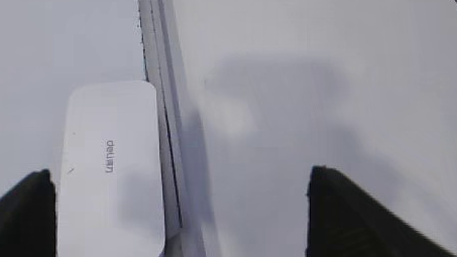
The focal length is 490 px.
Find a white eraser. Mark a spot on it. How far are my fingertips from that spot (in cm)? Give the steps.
Where the fingertips would meet: pixel (179, 200), depth: about 12.1 cm
White eraser: pixel (111, 175), depth: about 29.7 cm
Forward = object depth - fingertip depth = 29.7 - 12.1 = 17.6 cm
Right of the fingertips: about -4.2 cm
Down from the fingertips: about 2.2 cm
Total distance = sqrt(forward^2 + right^2 + down^2) = sqrt(17.6^2 + (-4.2)^2 + 2.2^2) = 18.2 cm
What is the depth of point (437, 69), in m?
0.384
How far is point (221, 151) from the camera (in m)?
0.344
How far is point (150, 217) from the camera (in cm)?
28.0
